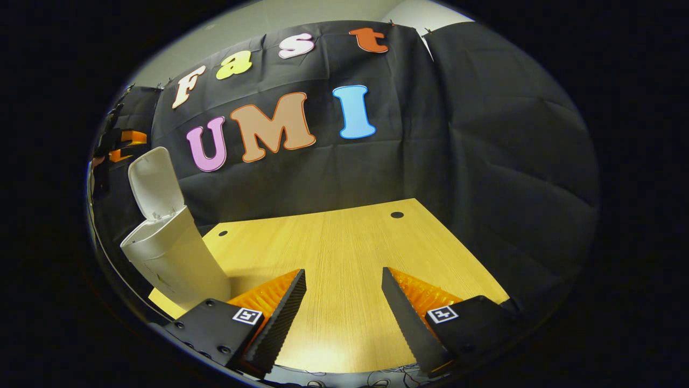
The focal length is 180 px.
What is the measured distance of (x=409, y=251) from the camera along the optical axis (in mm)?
465

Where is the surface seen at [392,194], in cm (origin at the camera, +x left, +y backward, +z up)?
(-25.0, -80.1, 8.9)

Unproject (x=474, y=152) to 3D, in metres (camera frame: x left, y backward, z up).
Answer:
(-0.580, -0.554, 0.285)

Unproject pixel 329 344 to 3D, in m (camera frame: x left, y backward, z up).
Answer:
(0.018, -0.236, -0.280)

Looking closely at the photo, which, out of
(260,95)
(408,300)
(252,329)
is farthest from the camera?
(260,95)

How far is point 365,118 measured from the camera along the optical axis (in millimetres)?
655

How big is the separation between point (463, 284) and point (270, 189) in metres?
0.838

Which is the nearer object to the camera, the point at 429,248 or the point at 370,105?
the point at 429,248

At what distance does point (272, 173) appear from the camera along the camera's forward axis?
2.464 ft

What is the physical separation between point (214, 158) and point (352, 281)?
2.848 feet

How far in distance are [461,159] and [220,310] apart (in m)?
0.916

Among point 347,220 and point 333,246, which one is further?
point 347,220

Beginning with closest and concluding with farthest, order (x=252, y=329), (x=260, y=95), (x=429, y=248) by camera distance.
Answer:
1. (x=252, y=329)
2. (x=429, y=248)
3. (x=260, y=95)

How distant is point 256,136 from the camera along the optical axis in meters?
0.671

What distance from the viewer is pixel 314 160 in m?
0.735

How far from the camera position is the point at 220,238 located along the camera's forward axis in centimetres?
68.0

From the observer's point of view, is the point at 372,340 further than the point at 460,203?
No

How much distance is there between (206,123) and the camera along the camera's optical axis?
59.7 cm

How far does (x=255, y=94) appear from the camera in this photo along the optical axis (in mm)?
577

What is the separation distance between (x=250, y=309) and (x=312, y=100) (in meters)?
0.812

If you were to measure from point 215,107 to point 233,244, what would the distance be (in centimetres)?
77.1

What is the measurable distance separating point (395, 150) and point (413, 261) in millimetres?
538

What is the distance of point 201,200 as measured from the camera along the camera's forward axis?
77.4cm
